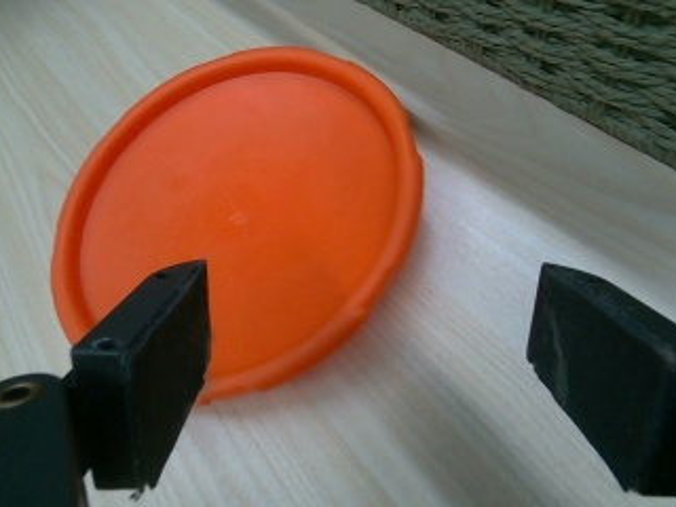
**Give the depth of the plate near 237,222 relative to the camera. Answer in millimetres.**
Around 184 mm.

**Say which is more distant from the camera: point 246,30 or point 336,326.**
Point 246,30.

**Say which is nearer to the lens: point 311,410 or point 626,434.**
Point 626,434.

